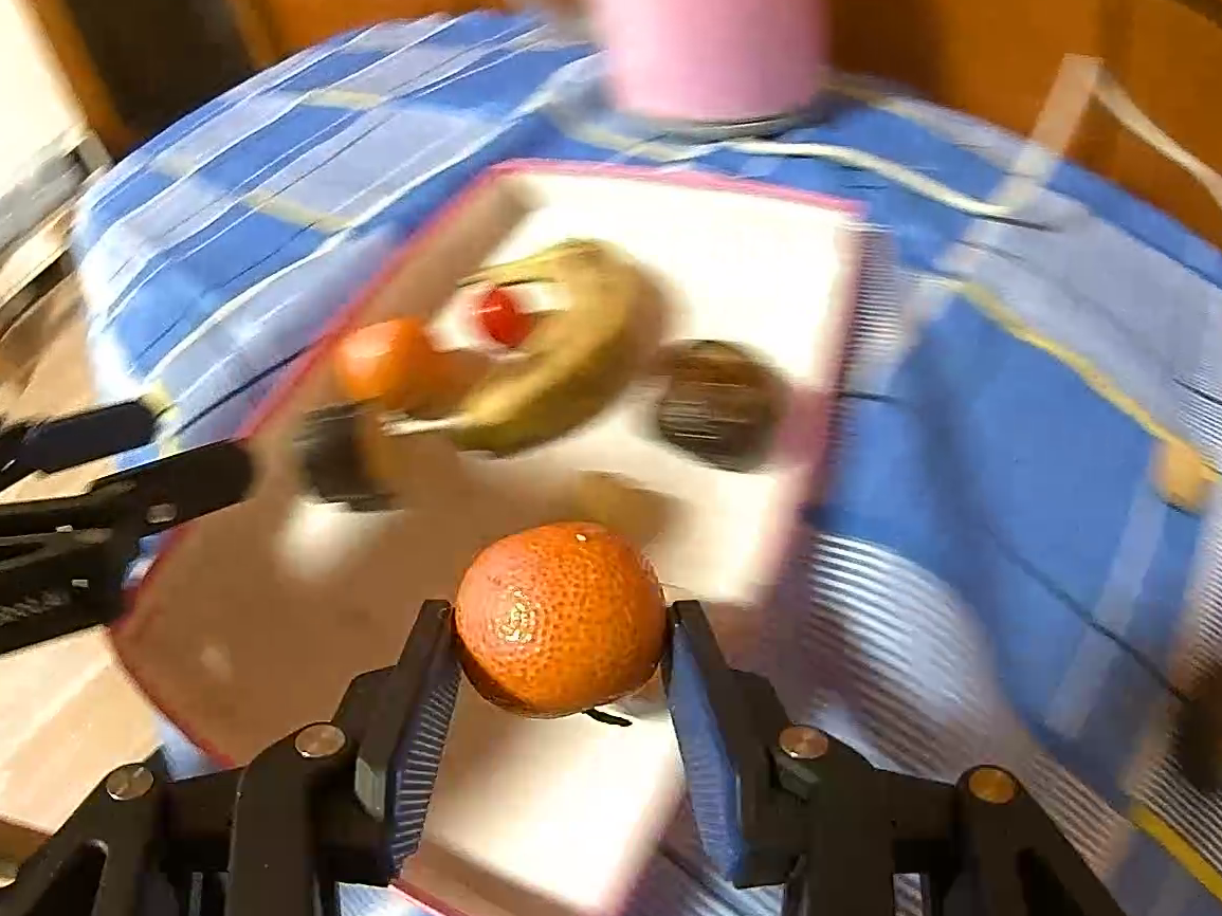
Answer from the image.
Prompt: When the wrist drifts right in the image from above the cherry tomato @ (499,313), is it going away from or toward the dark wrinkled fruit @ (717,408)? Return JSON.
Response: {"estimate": "toward"}

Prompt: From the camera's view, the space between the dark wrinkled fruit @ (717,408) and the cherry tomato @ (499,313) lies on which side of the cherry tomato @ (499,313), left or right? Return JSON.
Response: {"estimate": "right"}

